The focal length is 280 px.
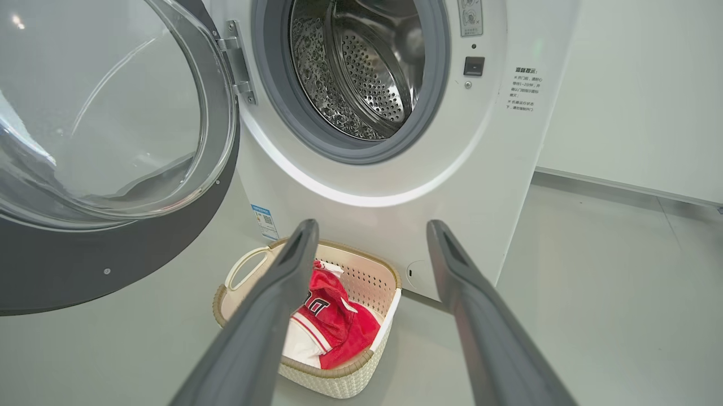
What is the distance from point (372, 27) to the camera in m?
0.701

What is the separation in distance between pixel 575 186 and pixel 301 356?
3.258ft

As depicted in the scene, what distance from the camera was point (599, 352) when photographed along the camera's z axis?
0.484 m

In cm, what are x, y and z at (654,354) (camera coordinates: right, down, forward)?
(53.6, 28.1, 47.1)

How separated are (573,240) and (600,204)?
0.237m

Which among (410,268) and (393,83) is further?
(393,83)

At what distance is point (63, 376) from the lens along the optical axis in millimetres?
488

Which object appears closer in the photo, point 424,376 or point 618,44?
point 424,376

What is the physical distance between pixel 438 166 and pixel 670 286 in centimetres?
65.7

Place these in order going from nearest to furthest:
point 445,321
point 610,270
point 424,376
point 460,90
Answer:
point 460,90
point 424,376
point 445,321
point 610,270

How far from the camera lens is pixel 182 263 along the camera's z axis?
72.4 cm

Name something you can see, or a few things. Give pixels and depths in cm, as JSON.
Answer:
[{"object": "basket", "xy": [339, 375], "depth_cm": 34.6}]

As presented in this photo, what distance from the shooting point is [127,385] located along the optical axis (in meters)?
0.475

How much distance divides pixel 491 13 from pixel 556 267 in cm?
61.0

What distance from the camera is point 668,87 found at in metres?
0.636

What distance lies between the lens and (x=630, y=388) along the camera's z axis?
16.95 inches

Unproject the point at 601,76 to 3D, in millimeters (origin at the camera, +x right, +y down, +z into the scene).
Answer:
(628, -326, 696)

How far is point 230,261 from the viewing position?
720mm
